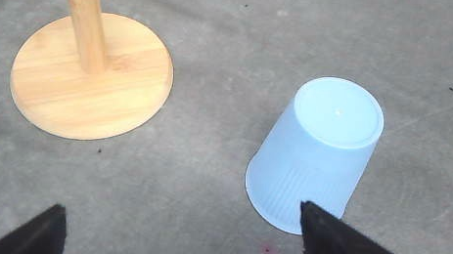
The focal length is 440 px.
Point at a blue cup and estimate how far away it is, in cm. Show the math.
Position in the image: (315, 152)
Edge pixels: (270, 132), (360, 177)
Apparent size = √((360 - 270)² + (177 - 132)²) = 101 px
Physical size ≈ 6.7 cm
Distance = focal length · physical size / apparent size = 440 · 6.7 / 101 = 29.2 cm
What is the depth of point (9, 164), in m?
0.367
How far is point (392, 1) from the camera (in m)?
0.517
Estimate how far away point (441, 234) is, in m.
0.354
